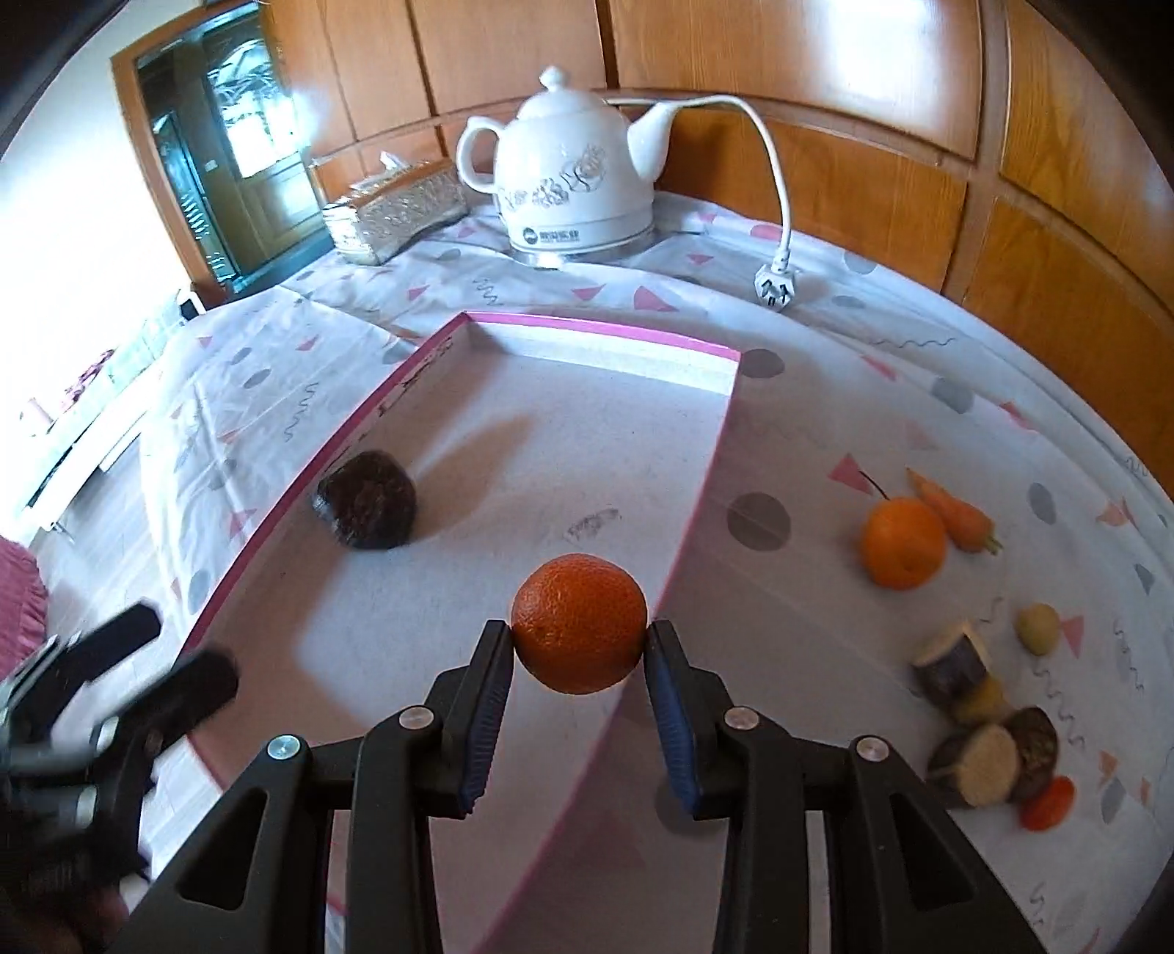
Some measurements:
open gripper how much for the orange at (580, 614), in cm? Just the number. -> 4
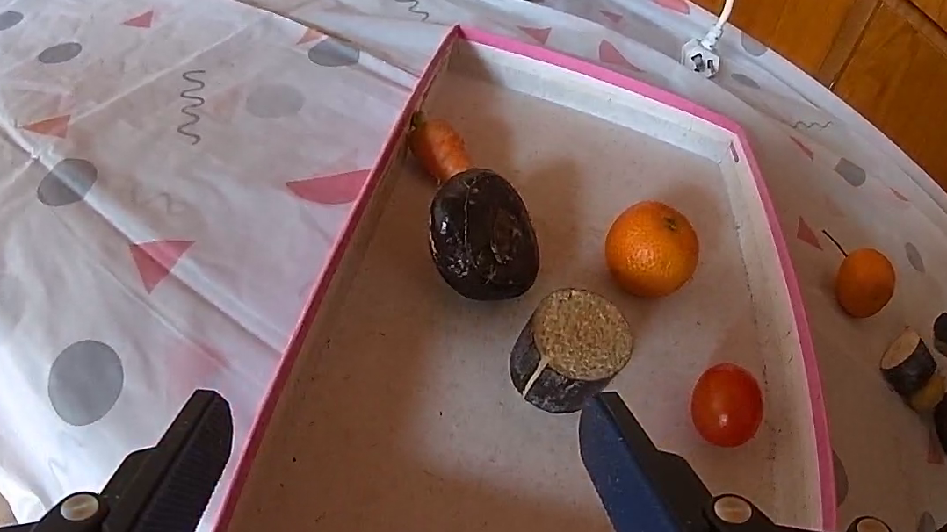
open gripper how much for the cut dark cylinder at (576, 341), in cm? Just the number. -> 4
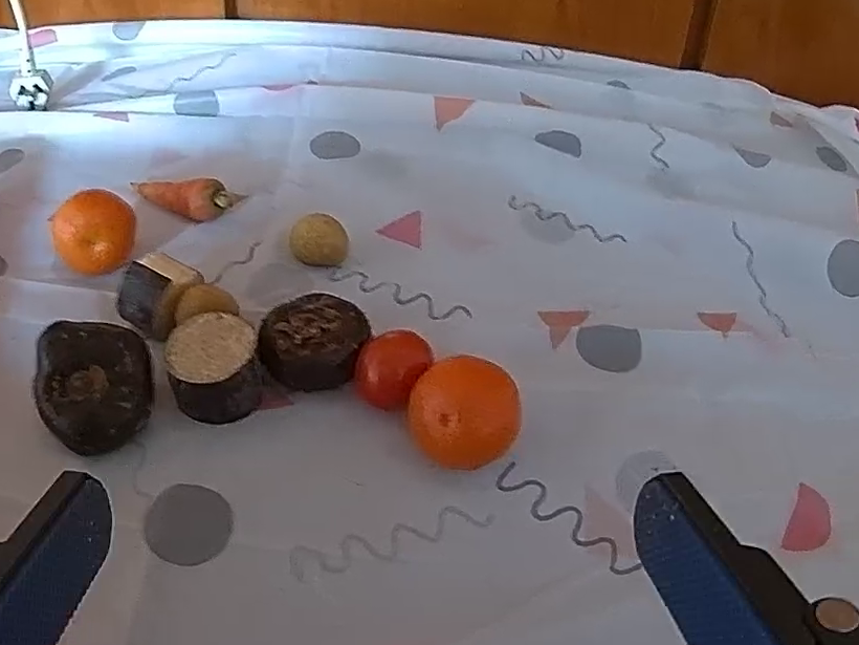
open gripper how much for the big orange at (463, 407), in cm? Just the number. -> 4
